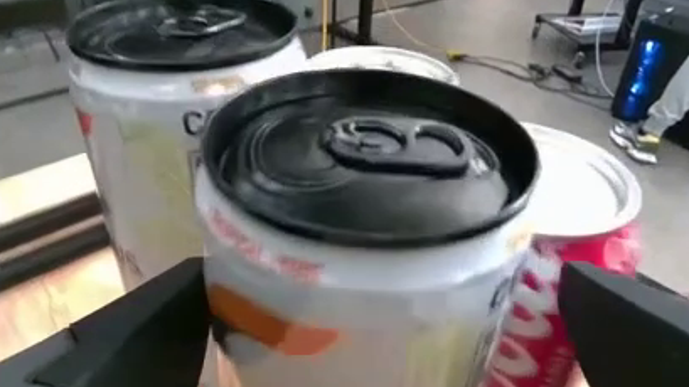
the red can at pixel (523, 354) camera range (millimeters)	136
the black-topped white can at pixel (356, 288) camera range (millimeters)	72
the spot at (684, 95) camera range (millimeters)	2139
the spot at (475, 47) camera range (millimeters)	3218
the spot at (514, 317) camera range (millimeters)	130
the spot at (231, 261) camera range (millimeters)	78
